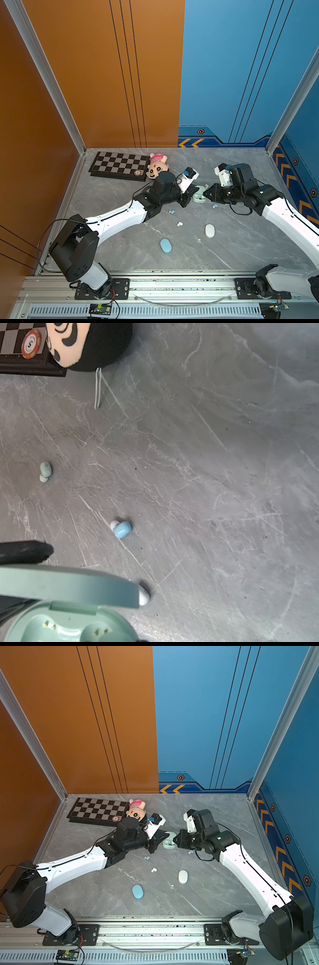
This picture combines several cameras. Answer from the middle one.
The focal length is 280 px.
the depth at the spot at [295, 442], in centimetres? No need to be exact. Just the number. 27
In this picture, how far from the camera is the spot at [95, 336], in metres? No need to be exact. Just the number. 0.30
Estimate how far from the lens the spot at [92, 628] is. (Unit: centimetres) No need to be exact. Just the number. 11
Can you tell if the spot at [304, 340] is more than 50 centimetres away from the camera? No.
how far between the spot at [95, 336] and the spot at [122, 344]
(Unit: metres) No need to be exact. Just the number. 0.04
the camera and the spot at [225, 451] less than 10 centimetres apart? No.
